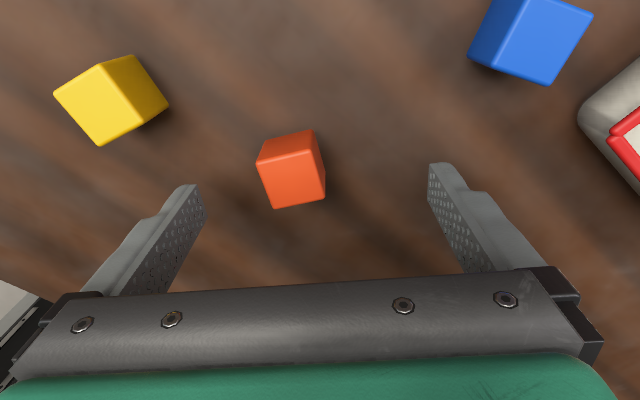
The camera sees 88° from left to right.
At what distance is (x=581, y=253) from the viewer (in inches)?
8.61

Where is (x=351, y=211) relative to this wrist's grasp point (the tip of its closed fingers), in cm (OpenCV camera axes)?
(2.3, 1.1, 4.0)

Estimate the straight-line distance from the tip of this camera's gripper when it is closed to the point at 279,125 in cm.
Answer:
4.2

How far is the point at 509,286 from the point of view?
0.072 metres

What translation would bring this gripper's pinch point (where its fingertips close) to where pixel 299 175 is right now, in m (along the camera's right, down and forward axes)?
(-0.006, -0.007, -0.006)

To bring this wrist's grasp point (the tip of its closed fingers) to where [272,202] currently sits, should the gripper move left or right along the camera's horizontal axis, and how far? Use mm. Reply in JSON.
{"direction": "left", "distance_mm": 20}

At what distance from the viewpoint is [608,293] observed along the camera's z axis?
9.33 inches

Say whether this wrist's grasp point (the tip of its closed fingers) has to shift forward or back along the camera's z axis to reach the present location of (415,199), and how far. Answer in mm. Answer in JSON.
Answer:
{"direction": "forward", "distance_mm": 35}

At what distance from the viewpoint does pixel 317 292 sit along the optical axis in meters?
0.076

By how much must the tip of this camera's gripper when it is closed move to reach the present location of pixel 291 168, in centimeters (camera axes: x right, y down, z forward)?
(-1.0, -1.1, -0.8)

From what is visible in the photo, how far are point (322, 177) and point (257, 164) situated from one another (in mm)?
34

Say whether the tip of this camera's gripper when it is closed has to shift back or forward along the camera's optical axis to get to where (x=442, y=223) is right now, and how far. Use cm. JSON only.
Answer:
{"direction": "back", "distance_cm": 2.4}

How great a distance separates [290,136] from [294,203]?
0.036 meters

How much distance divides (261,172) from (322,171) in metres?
0.034

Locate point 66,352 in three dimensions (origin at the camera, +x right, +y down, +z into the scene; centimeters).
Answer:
(-5.2, 3.1, 6.9)

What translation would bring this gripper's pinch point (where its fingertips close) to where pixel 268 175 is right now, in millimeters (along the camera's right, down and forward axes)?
(-21, -7, -5)

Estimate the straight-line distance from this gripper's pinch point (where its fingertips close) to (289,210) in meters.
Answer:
0.044

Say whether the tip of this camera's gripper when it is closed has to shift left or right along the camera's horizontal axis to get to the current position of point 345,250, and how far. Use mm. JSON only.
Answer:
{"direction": "right", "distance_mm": 20}

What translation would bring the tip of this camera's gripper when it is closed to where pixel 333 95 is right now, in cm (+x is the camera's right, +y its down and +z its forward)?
(1.0, -4.9, 0.4)

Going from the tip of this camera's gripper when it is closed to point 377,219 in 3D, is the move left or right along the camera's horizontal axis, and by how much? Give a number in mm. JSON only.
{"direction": "right", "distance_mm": 39}
